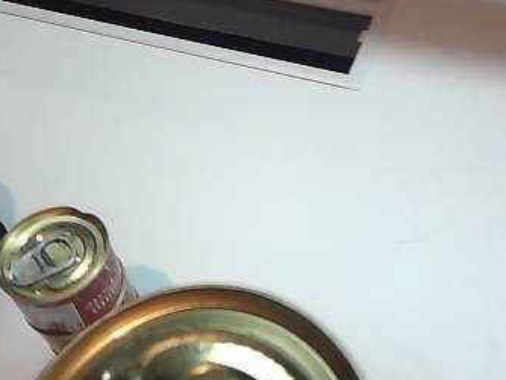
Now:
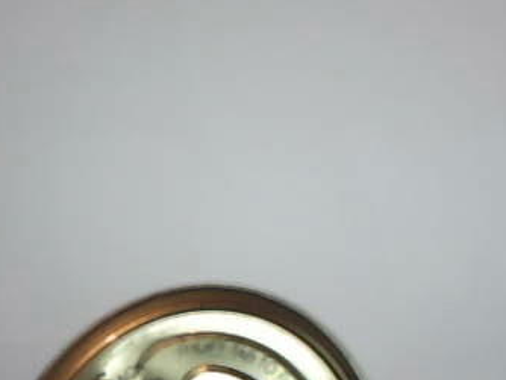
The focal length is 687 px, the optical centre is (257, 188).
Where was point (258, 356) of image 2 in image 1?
moved
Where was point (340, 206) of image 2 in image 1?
out of view
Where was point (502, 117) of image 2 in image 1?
out of view
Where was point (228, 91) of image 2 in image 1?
out of view
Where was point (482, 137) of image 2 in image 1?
out of view
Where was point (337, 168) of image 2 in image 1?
out of view
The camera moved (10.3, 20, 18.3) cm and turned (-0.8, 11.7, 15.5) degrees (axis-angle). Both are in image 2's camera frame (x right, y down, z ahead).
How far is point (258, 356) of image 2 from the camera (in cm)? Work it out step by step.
Match in image 1: it moved, so can't triangulate
Depth by eye ≈ 9.8 cm
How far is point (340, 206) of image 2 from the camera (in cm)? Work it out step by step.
Match in image 1: out of view, so can't triangulate
Depth by eye ≈ 18.3 cm
